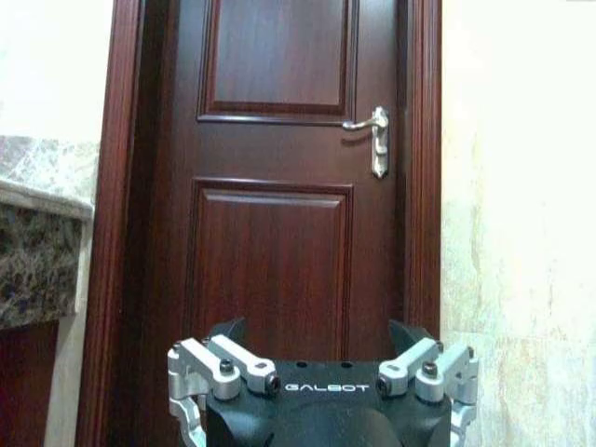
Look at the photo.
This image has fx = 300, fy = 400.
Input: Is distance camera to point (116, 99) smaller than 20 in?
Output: no
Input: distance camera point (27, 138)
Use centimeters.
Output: Roughly 76.1 cm.
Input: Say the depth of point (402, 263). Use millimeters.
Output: 704 mm, roughly.
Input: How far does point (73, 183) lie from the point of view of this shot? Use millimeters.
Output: Close to 744 mm.
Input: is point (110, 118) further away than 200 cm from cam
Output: no
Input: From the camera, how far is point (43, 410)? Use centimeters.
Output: 69.5 cm.
